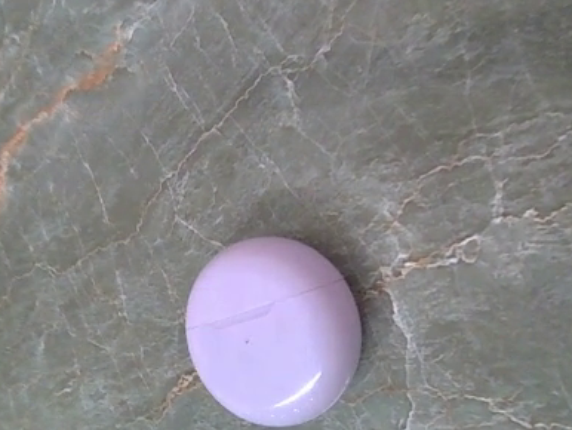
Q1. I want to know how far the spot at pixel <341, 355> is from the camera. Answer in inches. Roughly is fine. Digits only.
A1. 5

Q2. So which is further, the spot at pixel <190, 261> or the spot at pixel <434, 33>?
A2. spot at pixel <190, 261>

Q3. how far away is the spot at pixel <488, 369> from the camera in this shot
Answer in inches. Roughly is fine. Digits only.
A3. 5

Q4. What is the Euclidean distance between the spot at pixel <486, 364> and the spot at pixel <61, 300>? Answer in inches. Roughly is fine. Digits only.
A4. 6

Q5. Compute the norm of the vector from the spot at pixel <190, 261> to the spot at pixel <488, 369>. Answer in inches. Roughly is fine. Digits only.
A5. 4

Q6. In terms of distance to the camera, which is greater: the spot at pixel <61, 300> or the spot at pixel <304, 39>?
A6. spot at pixel <61, 300>

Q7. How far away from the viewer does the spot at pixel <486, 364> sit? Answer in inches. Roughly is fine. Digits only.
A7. 5

